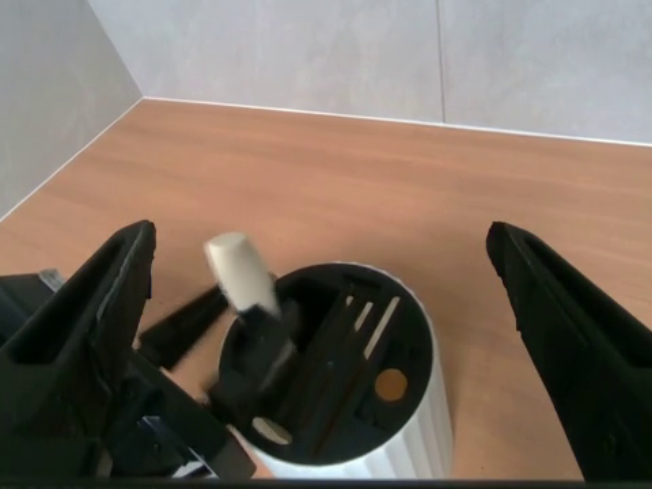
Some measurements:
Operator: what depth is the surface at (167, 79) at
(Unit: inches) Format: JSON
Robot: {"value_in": 39.4}
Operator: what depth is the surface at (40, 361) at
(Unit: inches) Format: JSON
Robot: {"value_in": 3.0}
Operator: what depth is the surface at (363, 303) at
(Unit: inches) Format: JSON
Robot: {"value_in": 12.5}
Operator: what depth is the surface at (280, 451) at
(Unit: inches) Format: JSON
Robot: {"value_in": 10.5}
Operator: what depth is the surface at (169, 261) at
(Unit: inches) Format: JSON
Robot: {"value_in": 28.0}
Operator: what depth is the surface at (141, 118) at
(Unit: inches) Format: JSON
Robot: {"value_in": 41.8}
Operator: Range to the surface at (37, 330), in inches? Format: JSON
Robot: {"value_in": 3.1}
